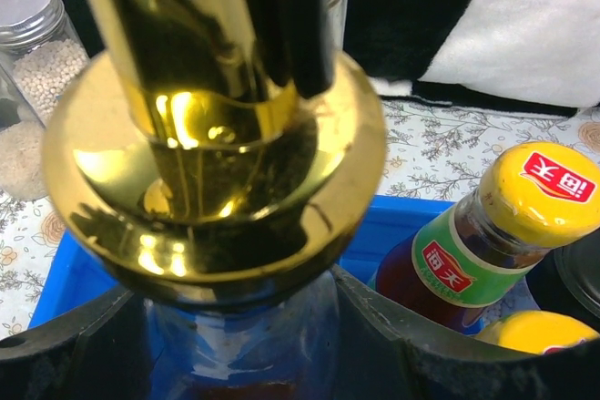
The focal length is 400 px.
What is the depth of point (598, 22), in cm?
29.7
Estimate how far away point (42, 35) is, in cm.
25.8
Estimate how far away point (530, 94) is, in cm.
34.9
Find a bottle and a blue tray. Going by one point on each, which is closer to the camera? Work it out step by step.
Bottle: at (537, 205), depth ≈ 11.3 cm
Blue tray: at (78, 282), depth ≈ 24.7 cm
Depths: 11.3 < 24.7
Answer: bottle
